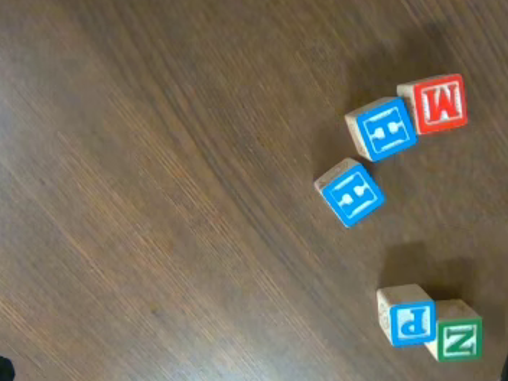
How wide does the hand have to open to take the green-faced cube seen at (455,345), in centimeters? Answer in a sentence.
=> To grasp the green-faced cube seen at (455,345), the gripper must open about 3.1 cm.
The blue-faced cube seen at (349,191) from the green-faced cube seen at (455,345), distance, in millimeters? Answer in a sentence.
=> The actual distance between the blue-faced cube seen at (349,191) and the green-faced cube seen at (455,345) is close to 131 mm.
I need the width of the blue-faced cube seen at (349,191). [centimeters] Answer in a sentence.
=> In reality, the blue-faced cube seen at (349,191) is 3.0 cm wide.
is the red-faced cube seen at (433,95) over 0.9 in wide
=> yes
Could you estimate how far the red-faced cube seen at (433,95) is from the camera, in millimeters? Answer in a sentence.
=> The red-faced cube seen at (433,95) has a depth from the camera of 276 mm.
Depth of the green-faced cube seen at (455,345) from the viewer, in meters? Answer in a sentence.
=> The green-faced cube seen at (455,345) has a depth from the camera of 0.314 m.
